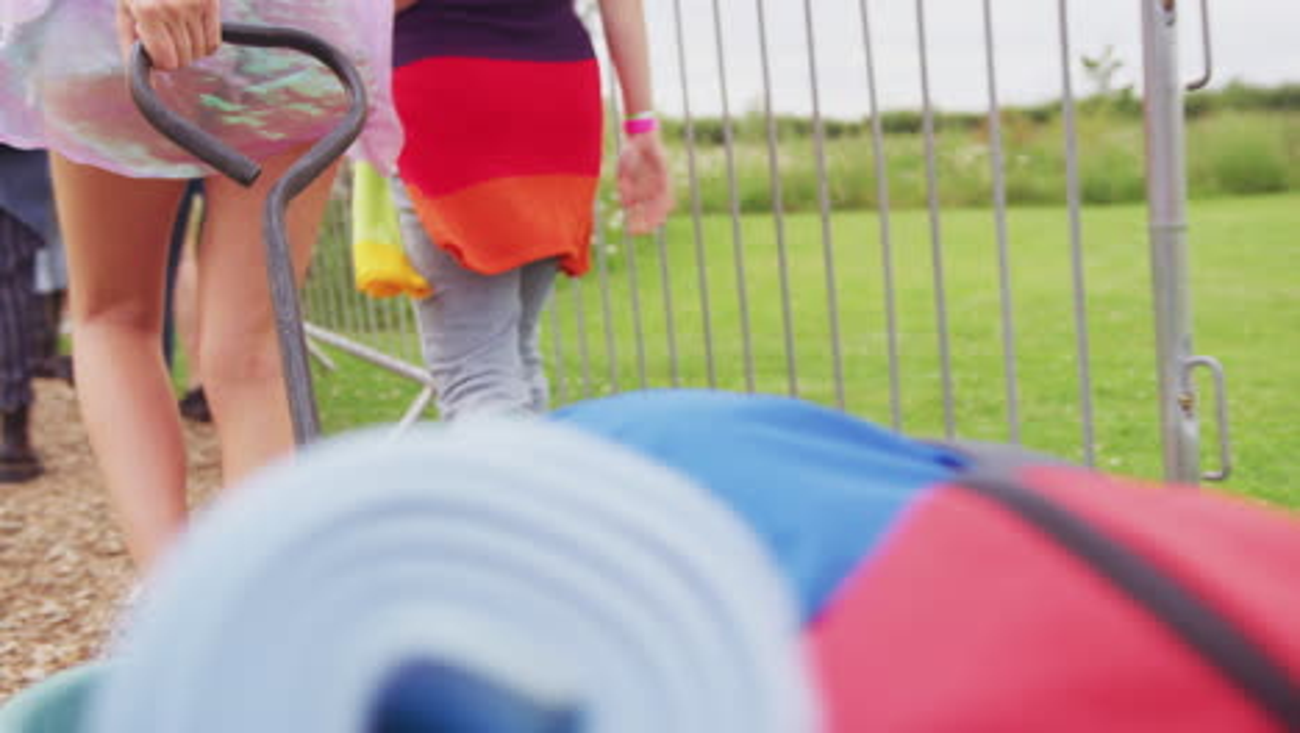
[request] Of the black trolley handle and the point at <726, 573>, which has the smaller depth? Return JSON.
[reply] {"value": "point at <726, 573>"}
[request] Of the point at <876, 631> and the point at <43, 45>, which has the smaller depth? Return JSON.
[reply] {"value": "point at <876, 631>"}
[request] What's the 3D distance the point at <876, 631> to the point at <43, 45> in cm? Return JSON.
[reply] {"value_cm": 137}
